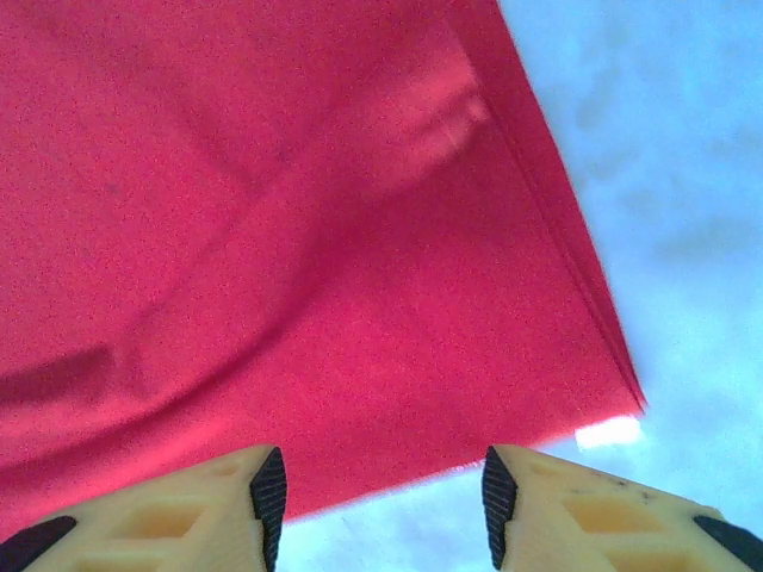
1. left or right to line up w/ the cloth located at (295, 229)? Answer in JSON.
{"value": "left"}
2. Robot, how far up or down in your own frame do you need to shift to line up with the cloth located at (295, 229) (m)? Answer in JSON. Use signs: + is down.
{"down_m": -0.024}
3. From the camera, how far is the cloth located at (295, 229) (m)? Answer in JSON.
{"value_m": 0.152}
